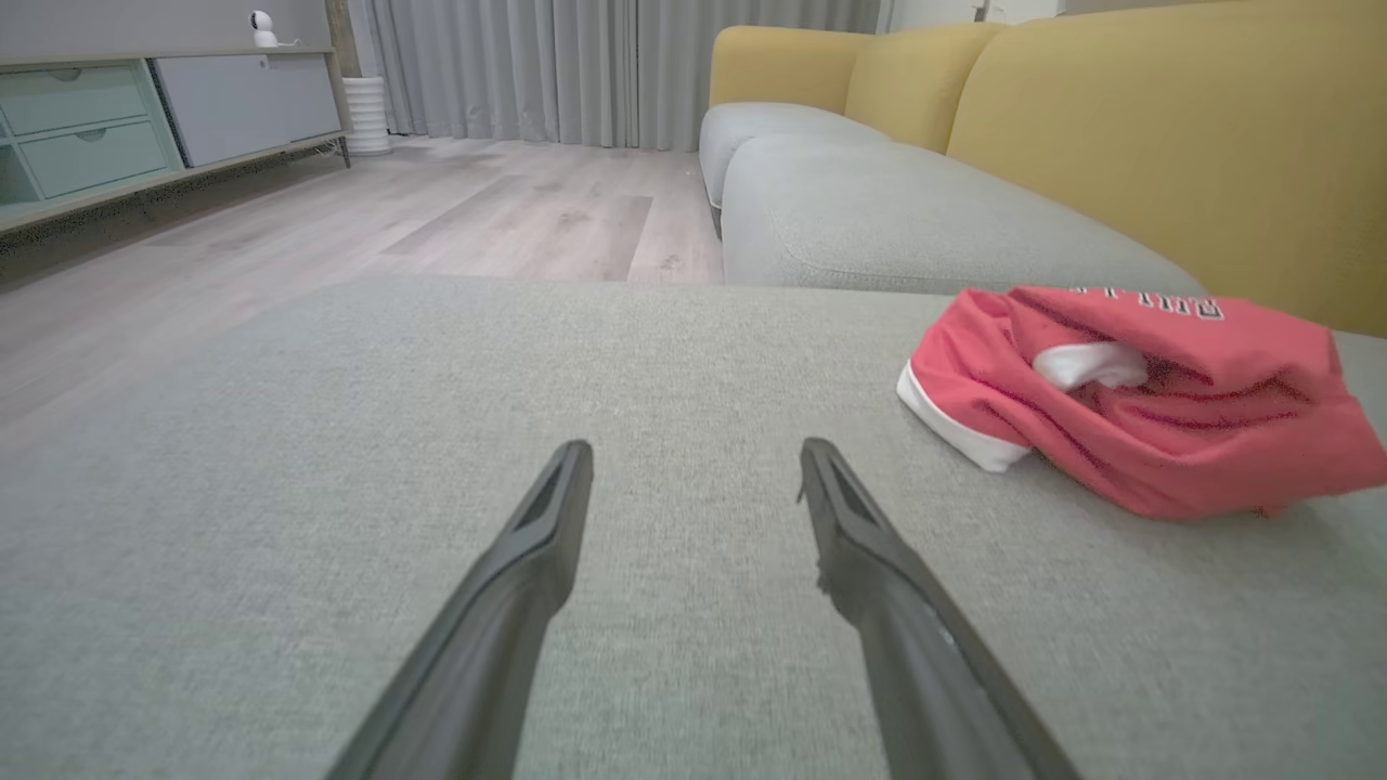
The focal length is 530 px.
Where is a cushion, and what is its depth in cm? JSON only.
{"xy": [850, 215], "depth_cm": 69.0}
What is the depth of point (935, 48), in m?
1.551
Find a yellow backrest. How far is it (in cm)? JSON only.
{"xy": [1187, 117], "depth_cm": 72.6}
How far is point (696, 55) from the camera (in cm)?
310.7
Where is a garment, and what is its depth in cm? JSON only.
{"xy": [1177, 397], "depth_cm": 19.5}
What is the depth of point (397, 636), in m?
0.157
